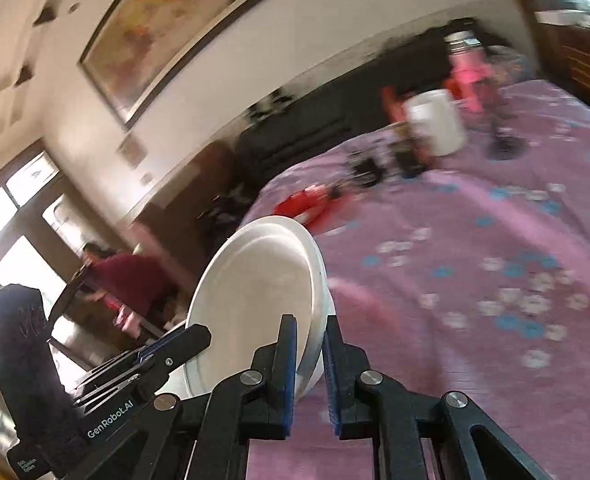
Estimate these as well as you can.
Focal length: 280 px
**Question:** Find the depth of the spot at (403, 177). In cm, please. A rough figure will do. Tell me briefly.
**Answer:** The distance between the lens and the spot at (403, 177) is 48 centimeters.

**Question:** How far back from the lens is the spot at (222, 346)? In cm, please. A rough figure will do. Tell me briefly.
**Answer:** The range from the camera to the spot at (222, 346) is 18 centimeters.

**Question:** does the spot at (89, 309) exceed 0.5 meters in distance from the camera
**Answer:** yes

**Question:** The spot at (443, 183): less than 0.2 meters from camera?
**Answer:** no

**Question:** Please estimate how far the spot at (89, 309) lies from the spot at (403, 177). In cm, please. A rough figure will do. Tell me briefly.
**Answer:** The distance of the spot at (89, 309) from the spot at (403, 177) is about 116 centimeters.

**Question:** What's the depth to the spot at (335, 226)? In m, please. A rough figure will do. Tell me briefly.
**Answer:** Seen from the camera, the spot at (335, 226) lies at a depth of 0.49 meters.

